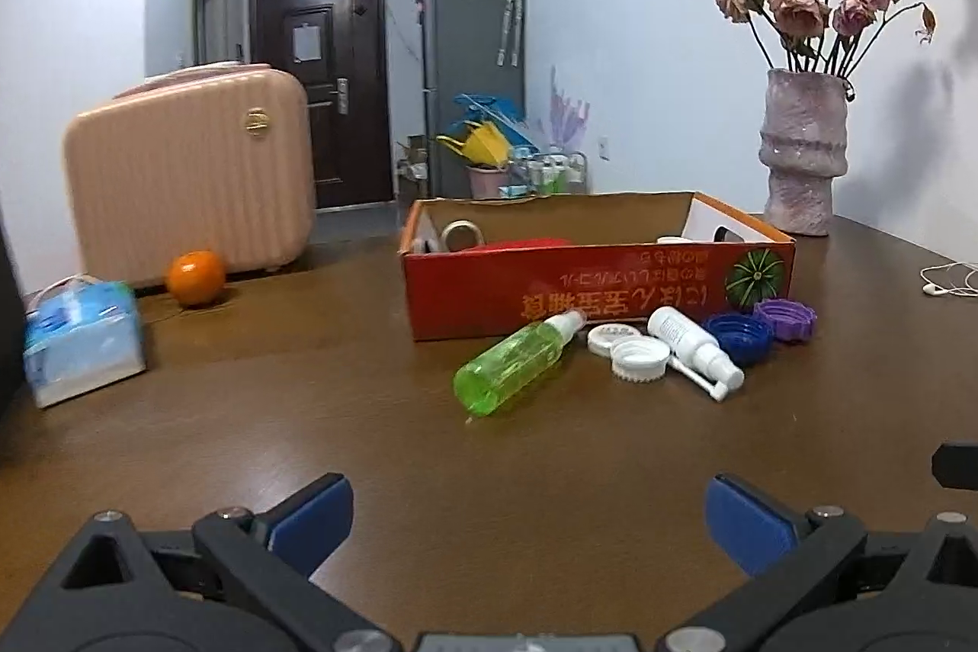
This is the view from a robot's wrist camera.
If you stood beside the camera facing the same way as the lens, which side is the blue lid at x=740, y=335 on, left or right?

Right.

If a grayscale depth render shows close things white and distant things black, which would be blacker, the tape roll at x=460, y=232 or the tissue pack at x=80, y=342?

The tape roll.

If a photographer sorted just the tape roll at x=460, y=232 and the tissue pack at x=80, y=342 into near and far layers, would the tape roll at x=460, y=232 go in the background or the foreground?

The background.

If the camera rolled a full turn around its lens axis, which side of the image would the small white spray bottle at x=695, y=352 be on, left or right?

Right.

Someone sharing the camera's viewpoint is told to glance toward the tissue pack at x=80, y=342. With 12 o'clock straight ahead, should they glance nearer 9 o'clock or 3 o'clock?

9 o'clock.

